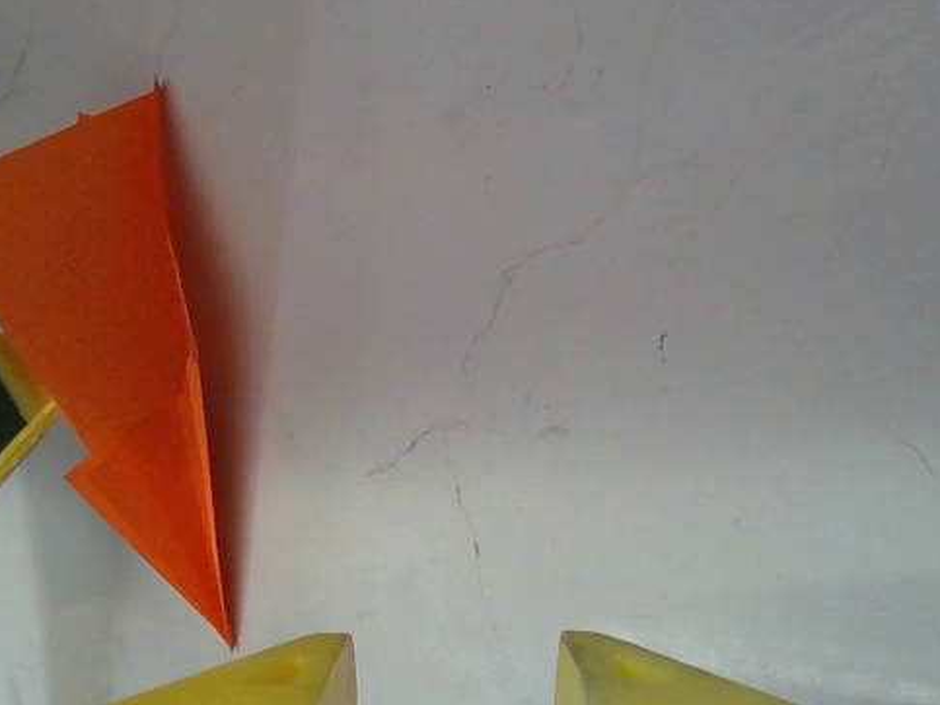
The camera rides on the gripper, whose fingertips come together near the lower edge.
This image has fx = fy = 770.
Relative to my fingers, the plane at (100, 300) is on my left.
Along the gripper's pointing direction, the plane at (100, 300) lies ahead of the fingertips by 181 millimetres.
